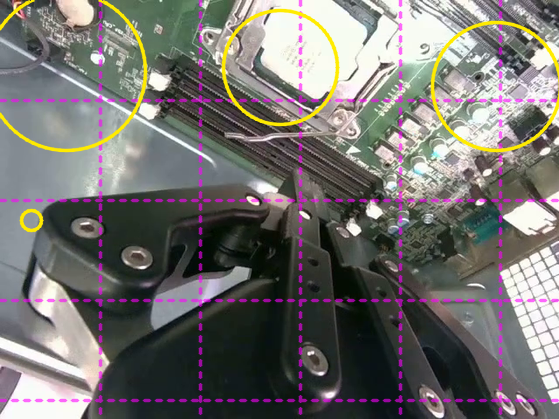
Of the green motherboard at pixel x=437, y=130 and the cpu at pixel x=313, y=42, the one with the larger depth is the green motherboard.
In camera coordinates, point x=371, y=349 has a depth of eight centimetres.
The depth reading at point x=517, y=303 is nineteen centimetres.
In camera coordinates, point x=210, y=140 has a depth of twenty-two centimetres.
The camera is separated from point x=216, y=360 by six centimetres.
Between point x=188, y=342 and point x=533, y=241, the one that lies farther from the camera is point x=533, y=241.
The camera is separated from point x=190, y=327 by seven centimetres.
